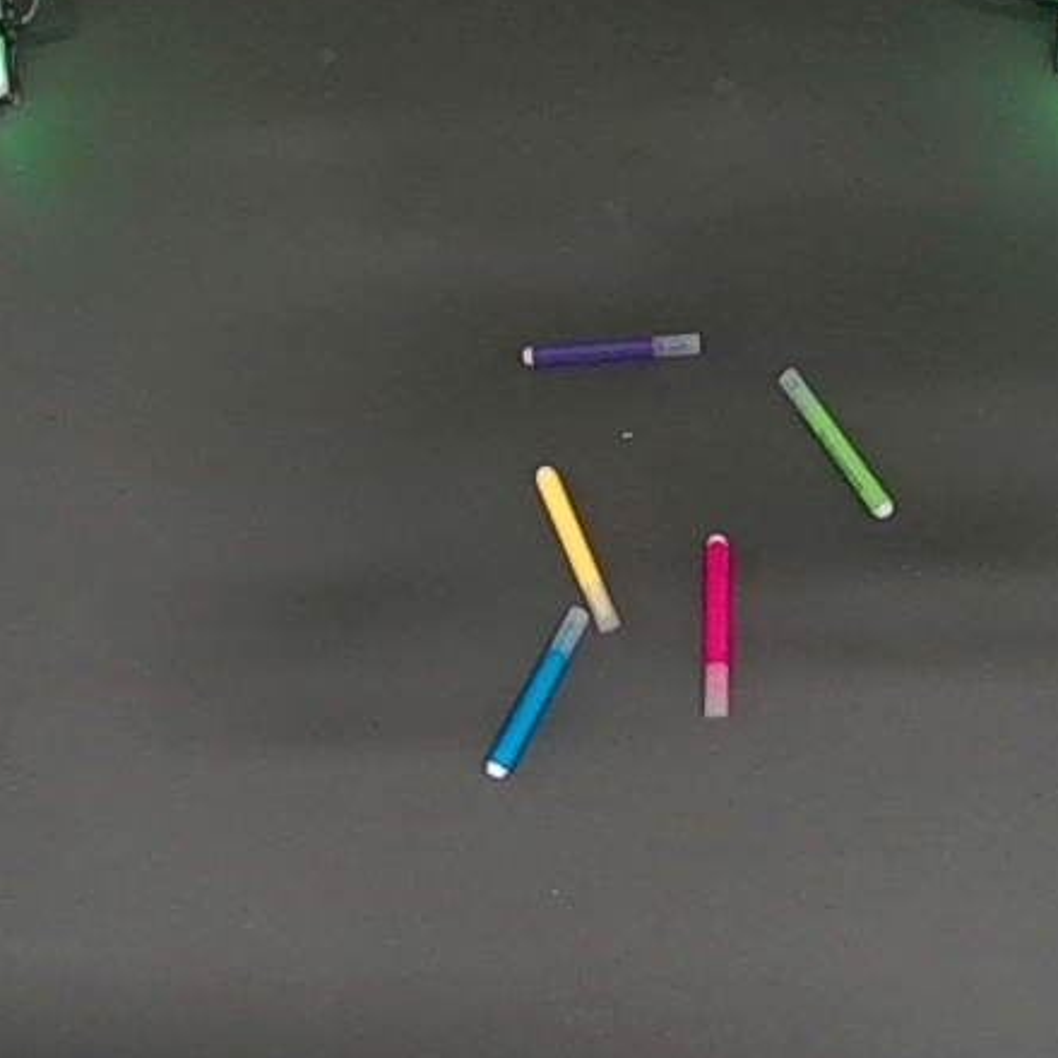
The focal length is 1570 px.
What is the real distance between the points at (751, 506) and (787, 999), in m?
0.347
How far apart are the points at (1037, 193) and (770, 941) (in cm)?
61.6
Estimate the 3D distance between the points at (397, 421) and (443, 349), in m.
0.070
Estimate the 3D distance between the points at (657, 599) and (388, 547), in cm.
19.8
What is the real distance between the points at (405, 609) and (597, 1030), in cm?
31.9
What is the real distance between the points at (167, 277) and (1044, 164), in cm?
68.7
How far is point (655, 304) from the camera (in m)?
1.192
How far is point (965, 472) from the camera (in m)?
1.132
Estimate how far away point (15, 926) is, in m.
1.049
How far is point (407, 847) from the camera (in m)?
1.055
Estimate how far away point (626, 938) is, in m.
1.032
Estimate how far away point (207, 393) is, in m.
1.185
